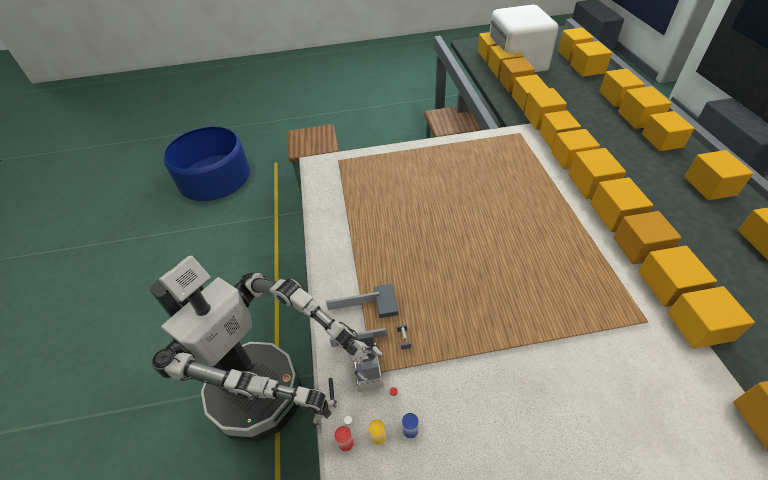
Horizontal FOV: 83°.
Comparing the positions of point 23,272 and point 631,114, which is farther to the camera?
point 23,272

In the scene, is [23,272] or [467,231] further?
[23,272]

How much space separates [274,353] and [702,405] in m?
2.241

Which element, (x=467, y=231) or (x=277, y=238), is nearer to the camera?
(x=467, y=231)

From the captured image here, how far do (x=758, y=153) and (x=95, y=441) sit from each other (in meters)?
5.380

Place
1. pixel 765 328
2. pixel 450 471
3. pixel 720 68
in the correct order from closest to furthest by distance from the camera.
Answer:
pixel 450 471 < pixel 765 328 < pixel 720 68

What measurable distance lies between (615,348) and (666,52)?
14.429 feet

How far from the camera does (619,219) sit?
2459 millimetres

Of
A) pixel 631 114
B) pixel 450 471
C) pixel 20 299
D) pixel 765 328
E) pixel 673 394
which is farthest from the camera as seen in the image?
pixel 20 299

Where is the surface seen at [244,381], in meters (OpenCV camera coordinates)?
(-0.581, 0.589, 1.806)

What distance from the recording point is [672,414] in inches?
72.81

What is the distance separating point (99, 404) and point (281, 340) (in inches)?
47.92

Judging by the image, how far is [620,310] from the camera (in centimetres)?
218.8

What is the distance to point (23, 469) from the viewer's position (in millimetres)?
2598

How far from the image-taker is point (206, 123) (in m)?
5.070

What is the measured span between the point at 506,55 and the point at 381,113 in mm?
1689

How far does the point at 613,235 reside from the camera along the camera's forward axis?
2.539 meters

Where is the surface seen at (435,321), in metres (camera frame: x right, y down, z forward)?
(0.262, 0.414, 2.204)

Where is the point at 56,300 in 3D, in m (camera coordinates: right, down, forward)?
(-2.599, 0.480, 3.441)

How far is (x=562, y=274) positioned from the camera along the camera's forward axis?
2357mm

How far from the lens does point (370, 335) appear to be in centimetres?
198.1

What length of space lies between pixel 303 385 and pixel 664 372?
204.1cm

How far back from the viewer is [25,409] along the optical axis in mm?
2849
